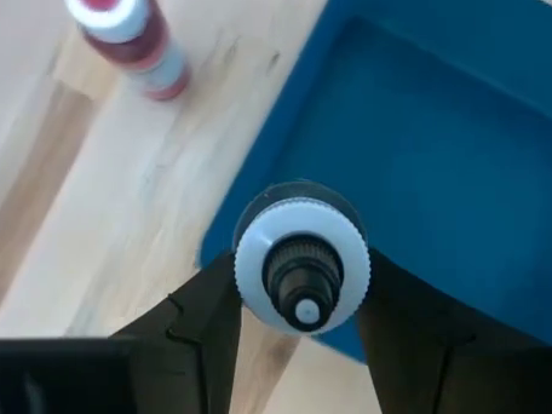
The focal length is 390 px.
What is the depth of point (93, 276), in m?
0.241
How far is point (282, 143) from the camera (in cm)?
24.0
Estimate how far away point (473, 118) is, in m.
0.243
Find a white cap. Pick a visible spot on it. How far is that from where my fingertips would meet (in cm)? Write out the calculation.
Where the fingertips would meet: pixel (301, 268), depth ≈ 11.0 cm
White cap: pixel (115, 24), depth ≈ 14.7 cm
Forward = object depth - fingertip depth = 14.7 - 11.0 = 3.7 cm
Right of the fingertips ≈ -6.7 cm
Down from the fingertips ≈ -8.5 cm
Total distance = √(forward² + right² + down²) = √(3.7² + (-6.7)² + (-8.5)²) = 11.4 cm
